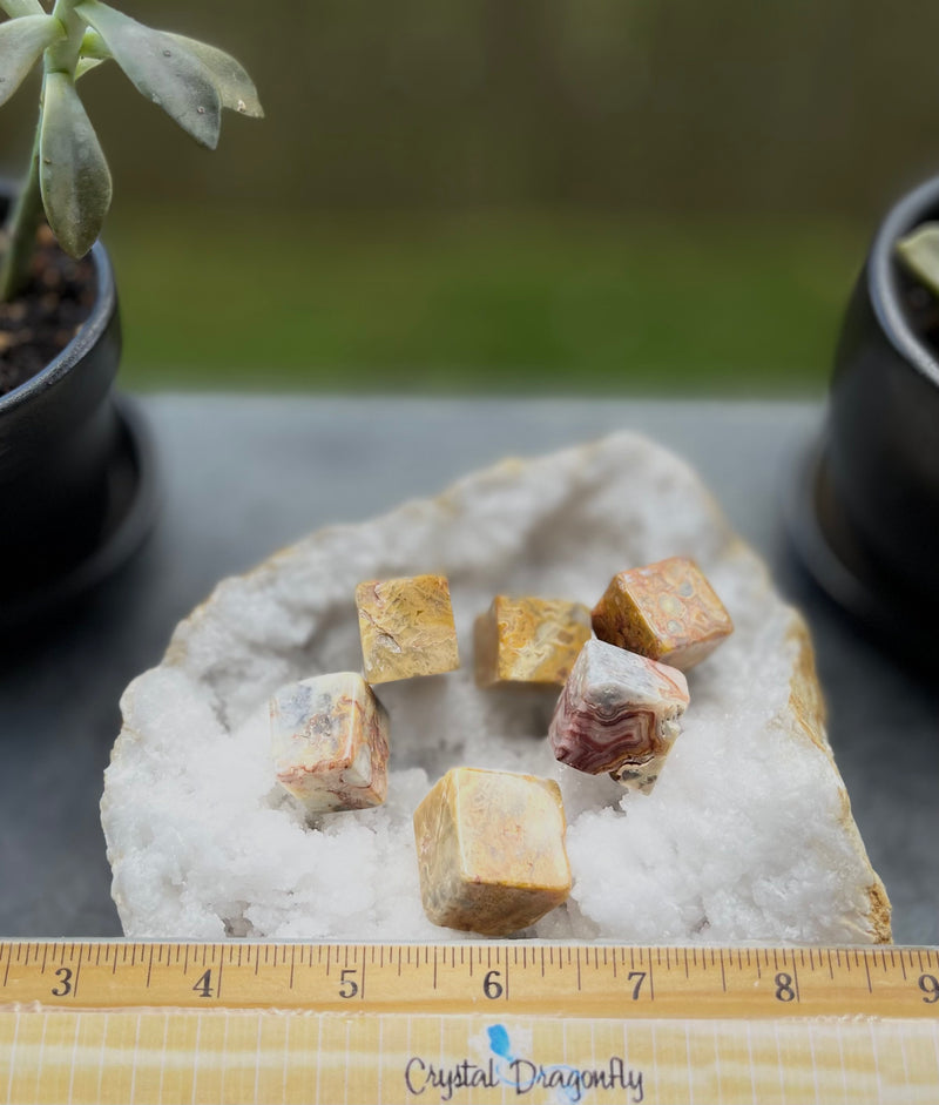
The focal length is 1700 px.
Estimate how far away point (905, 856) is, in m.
0.404
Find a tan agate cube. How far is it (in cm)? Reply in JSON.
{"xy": [491, 850], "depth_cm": 34.4}
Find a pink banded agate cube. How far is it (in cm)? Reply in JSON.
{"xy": [617, 715], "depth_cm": 35.5}
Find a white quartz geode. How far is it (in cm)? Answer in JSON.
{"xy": [623, 850], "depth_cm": 36.2}
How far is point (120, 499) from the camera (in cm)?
44.8
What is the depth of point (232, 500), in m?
0.479
